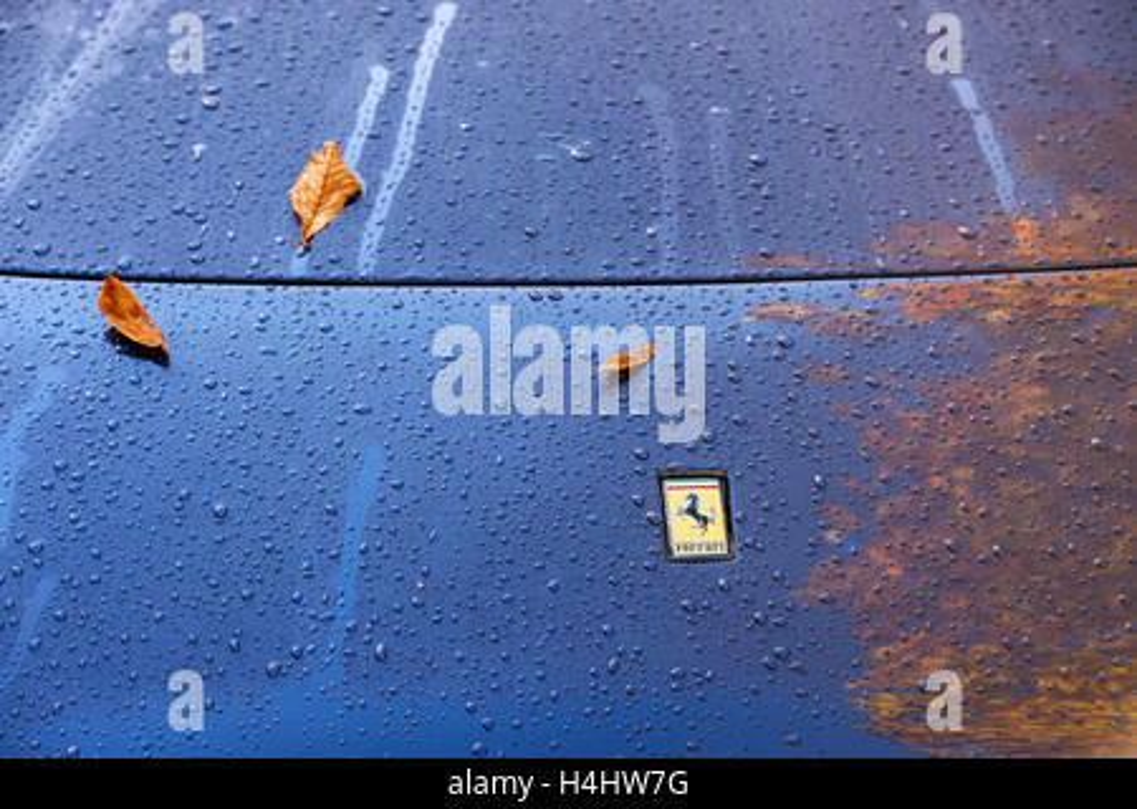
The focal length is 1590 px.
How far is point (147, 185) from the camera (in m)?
1.28
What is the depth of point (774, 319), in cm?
123.9
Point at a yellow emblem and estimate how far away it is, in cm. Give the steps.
Position in the image: (696, 517)
Edges: (688, 474), (706, 559)
Apparent span = sqrt((706 - 688)^2 + (559 - 474)^2) = 87 px
True span: about 6.4 cm
Depth = focal length * true span / apparent span = 1590 * 6.4 / 87 = 117.0 cm
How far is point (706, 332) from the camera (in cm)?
123.1
